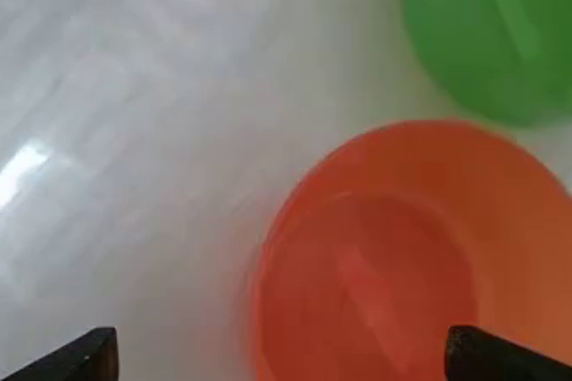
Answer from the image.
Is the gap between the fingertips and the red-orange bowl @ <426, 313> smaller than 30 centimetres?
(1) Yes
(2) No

(1)

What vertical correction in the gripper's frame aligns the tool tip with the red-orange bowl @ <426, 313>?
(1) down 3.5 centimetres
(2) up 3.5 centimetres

(1)

